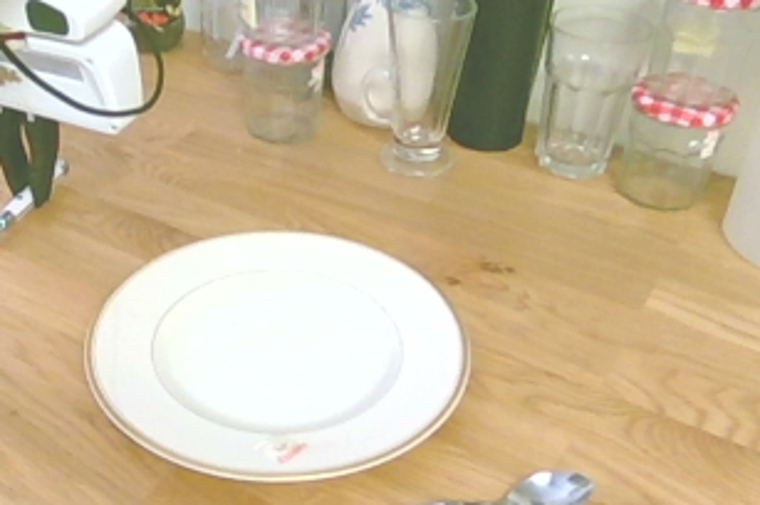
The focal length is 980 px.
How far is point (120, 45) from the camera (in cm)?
69.0
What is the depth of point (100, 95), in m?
0.690
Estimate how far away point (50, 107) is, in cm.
72.4
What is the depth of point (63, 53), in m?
0.675
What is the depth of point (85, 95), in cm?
70.2
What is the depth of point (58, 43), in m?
0.672
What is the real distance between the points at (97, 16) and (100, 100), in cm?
5.9
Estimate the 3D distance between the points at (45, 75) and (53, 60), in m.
0.014
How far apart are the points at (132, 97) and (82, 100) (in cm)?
3.6
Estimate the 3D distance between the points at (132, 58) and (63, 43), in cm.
5.4
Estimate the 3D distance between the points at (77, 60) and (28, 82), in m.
0.059
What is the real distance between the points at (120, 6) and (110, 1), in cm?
1.2
